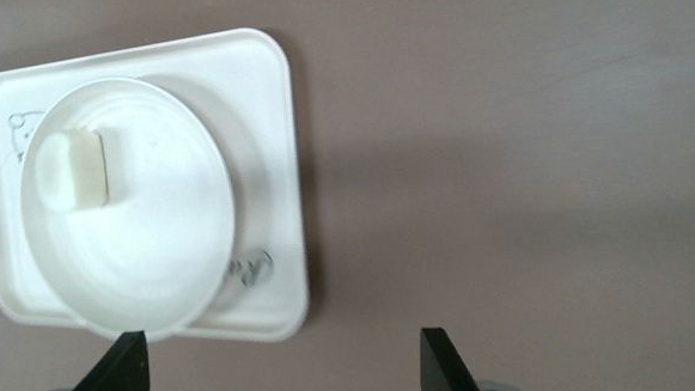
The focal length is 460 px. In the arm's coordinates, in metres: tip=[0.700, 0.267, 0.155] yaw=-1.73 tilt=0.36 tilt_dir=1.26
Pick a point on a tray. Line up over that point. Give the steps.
Tray: pixel (272, 84)
Spot straight below the gripper: (378, 243)
Offset right in the image ≈ -0.071 m
Offset up in the image ≈ 0.109 m
Image right, in the arm's axes = (cos(yaw), sin(yaw)) = (cos(-1.73), sin(-1.73)) = (-0.159, -0.987)
Image up, in the arm's axes = (-sin(yaw), cos(yaw)) = (0.987, -0.159)
Move = offset right × image right + offset up × image up = -0.071 × (-0.159, -0.987) + 0.109 × (0.987, -0.159) = (0.119, 0.053) m
Target = tip + move = (0.700, 0.267) + (0.119, 0.053) = (0.819, 0.320) m
Distance to move = √(0.119² + 0.053²) = 0.130 m
Lined up before the move (within 0.02 m)? 0.130 ≥ 0.02, so no
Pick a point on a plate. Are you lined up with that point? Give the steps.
Plate: pixel (158, 240)
Spot straight below the gripper: (378, 243)
Offset right in the image ≈ -0.172 m
Offset up in the image ≈ -0.006 m
Image right, in the arm's axes = (cos(yaw), sin(yaw)) = (cos(-1.73), sin(-1.73)) = (-0.159, -0.987)
Image up, in the arm's axes = (-sin(yaw), cos(yaw)) = (0.987, -0.159)
Move = offset right × image right + offset up × image up = -0.172 × (-0.159, -0.987) + (-0.006) × (0.987, -0.159) = (0.021, 0.171) m
Target = tip + move = (0.700, 0.267) + (0.021, 0.171) = (0.721, 0.438) m
Distance to move = √(0.021² + 0.171²) = 0.172 m
Lined up (within 0.02 m)? 0.172 ≥ 0.02, so no
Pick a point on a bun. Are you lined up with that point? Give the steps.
Bun: pixel (74, 167)
Spot straight below the gripper: (378, 243)
Offset right in the image ≈ -0.240 m
Offset up in the image ≈ 0.051 m
Image right, in the arm's axes = (cos(yaw), sin(yaw)) = (cos(-1.73), sin(-1.73)) = (-0.159, -0.987)
Image up, in the arm's axes = (-sin(yaw), cos(yaw)) = (0.987, -0.159)
Move = offset right × image right + offset up × image up = -0.240 × (-0.159, -0.987) + 0.051 × (0.987, -0.159) = (0.088, 0.229) m
Target = tip + move = (0.700, 0.267) + (0.088, 0.229) = (0.788, 0.496) m
Distance to move = √(0.088² + 0.229²) = 0.245 m
Lined up (within 0.02 m)? 0.245 ≥ 0.02, so no
